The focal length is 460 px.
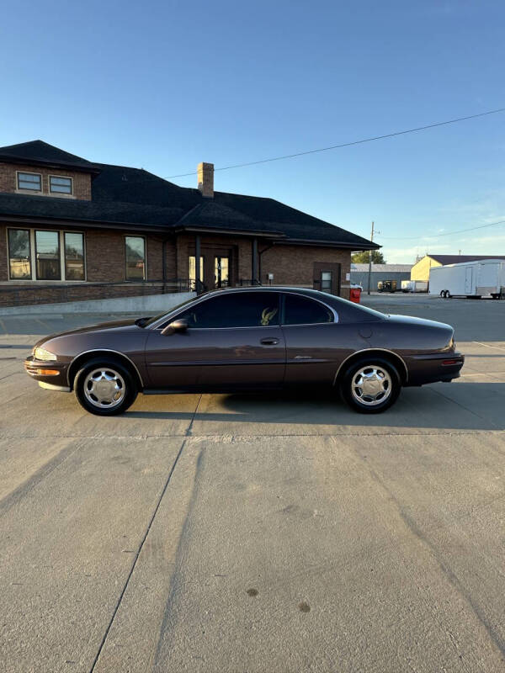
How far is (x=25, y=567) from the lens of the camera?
2496 millimetres

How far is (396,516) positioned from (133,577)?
1.68 meters

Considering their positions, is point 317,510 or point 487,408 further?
point 487,408

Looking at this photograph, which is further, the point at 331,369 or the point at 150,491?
the point at 331,369

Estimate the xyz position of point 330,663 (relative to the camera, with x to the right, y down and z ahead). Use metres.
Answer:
(0.32, 1.33, 1.88)

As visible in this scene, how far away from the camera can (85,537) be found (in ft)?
9.08

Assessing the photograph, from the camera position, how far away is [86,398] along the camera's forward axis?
16.9ft

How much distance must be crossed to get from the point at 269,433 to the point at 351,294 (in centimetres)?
2132

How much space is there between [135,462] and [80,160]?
65.6 feet

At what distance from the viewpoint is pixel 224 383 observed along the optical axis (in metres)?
5.18

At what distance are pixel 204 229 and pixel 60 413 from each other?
14.6 meters

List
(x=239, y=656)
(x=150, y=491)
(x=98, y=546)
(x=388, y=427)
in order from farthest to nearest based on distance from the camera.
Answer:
1. (x=388, y=427)
2. (x=150, y=491)
3. (x=98, y=546)
4. (x=239, y=656)

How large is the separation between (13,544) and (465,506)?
2891 mm

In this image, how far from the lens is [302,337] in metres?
5.21

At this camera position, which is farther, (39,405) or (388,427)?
(39,405)

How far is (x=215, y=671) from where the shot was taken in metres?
1.84

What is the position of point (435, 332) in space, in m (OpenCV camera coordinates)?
(2.13, -0.04, 5.38)

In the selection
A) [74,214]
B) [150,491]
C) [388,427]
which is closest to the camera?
[150,491]

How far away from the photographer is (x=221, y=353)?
5.13 meters

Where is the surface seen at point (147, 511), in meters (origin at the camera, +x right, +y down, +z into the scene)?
(-0.70, 1.17, 3.06)

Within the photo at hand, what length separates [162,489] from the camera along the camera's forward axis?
339cm

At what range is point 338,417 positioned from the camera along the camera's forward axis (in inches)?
203

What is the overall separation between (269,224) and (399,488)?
21.6 m
